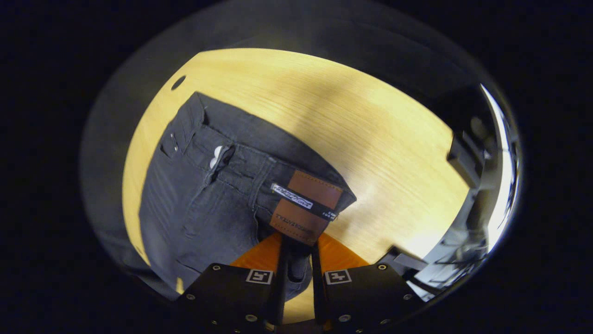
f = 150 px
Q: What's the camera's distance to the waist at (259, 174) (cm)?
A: 13.6
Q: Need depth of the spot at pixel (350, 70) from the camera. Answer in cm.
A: 14.0
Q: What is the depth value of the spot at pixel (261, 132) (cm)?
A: 14.7
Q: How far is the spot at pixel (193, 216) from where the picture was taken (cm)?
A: 14.7
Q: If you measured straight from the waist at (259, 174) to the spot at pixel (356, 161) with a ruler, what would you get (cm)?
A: 9.2
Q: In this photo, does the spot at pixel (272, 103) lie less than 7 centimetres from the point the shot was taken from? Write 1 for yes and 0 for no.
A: 0
